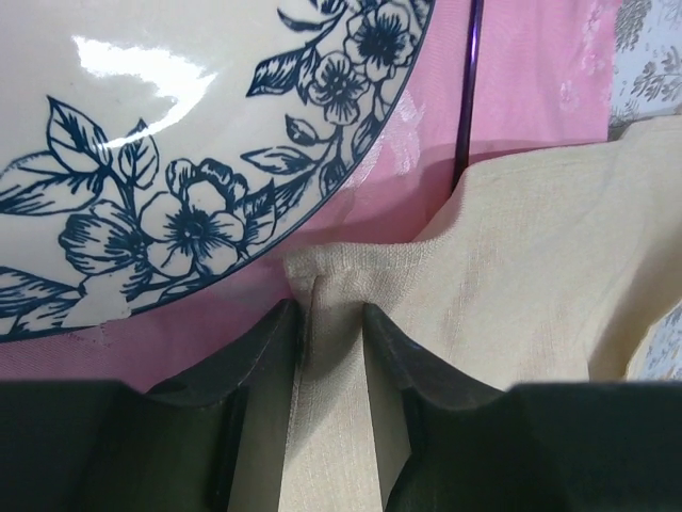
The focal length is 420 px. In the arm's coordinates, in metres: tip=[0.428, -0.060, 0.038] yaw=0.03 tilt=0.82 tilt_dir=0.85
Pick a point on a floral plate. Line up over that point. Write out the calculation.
Floral plate: pixel (176, 136)
Going straight down, the gripper lands at: (320, 305)
Error right in the picture ≈ -0.045 m
Error up in the picture ≈ 0.060 m
Picture right, in the arm's axes = (cos(yaw), sin(yaw)) = (cos(0.03), sin(0.03)) = (1.000, 0.030)
Picture up, in the arm's axes = (-sin(yaw), cos(yaw)) = (-0.030, 1.000)
Move = error right × picture right + error up × picture up = -0.045 × (1.000, 0.030) + 0.060 × (-0.030, 1.000) = (-0.047, 0.059) m
New position = tip + move = (0.428, -0.060) + (-0.047, 0.059) = (0.381, -0.001) m
Distance to move = √((-0.047)² + 0.059²) = 0.075 m
Already lined up (within 0.02 m)? 0.075 ≥ 0.02, so no
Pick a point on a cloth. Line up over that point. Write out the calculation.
Cloth: pixel (540, 274)
Going straight down, the gripper lands at: (320, 305)
Error right in the picture ≈ 0.178 m
Error up in the picture ≈ -0.028 m, after correcting for the viewing angle (in raw pixels, the point is above the landing spot)
Picture right, in the arm's axes = (cos(yaw), sin(yaw)) = (cos(0.03), sin(0.03)) = (1.000, 0.030)
Picture up, in the arm's axes = (-sin(yaw), cos(yaw)) = (-0.030, 1.000)
Move = error right × picture right + error up × picture up = 0.178 × (1.000, 0.030) + (-0.028) × (-0.030, 1.000) = (0.179, -0.023) m
New position = tip + move = (0.428, -0.060) + (0.179, -0.023) = (0.607, -0.083) m
Distance to move = √(0.179² + (-0.023)²) = 0.180 m
Already lined up (within 0.02 m)? 0.180 ≥ 0.02, so no
